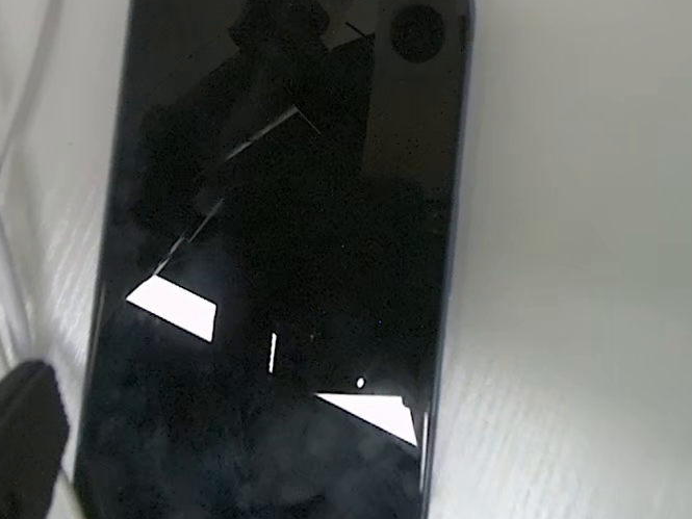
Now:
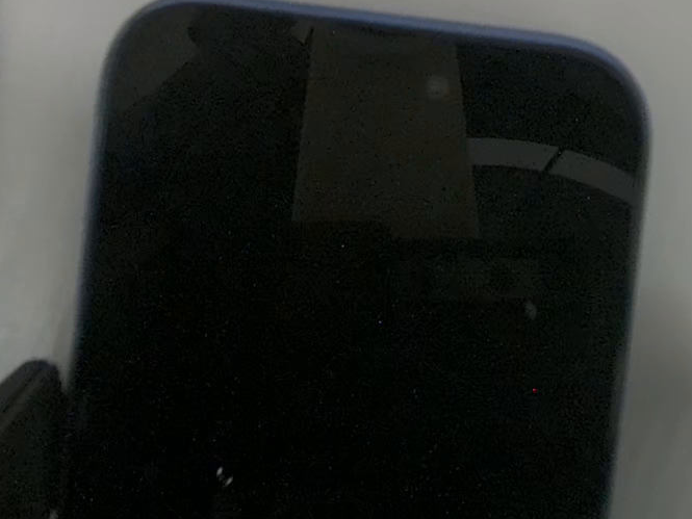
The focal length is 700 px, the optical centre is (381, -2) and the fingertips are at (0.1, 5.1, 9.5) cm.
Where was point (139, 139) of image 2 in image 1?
[154, 54]
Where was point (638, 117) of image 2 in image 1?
[469, 0]
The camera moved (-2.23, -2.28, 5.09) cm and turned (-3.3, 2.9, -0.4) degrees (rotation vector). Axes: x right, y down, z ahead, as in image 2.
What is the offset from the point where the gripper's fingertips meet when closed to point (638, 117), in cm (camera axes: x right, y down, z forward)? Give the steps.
In image 1: (469, 0)
Lens distortion: small
Without the rotation = (469, 0) rotated by (3.3, -2.9, 0.4) degrees = (433, -40)
Parallax in x = 433 - 638 = -205 px
Pixels from centre = 433 - 381 = 52 px
Depth = (focal length · move right - pixels from centre · move ahead) / parallax = (700 · (-2.23) - 52 · 5.09) / (-205) = (-1561 - 264.68) / (-205) = -1825.68 / (-205) = 8.9 cm
Right of the camera = (x - centre x) · depth / focal length = (638 - 381) · 8.9 / 700 = 3.3 cm
Down from the camera = (y - centre y) · depth / focal length = (117 - (-2)) · 8.9 / 700 = 1.5 cm
Offset = (right, down, depth) - fingertips = (3.3, 1.5, 8.9) - (0.1, 5.1, 9.5) = (3.2, -3.6, -0.6) cm
Is that point where the fingertips would close? no
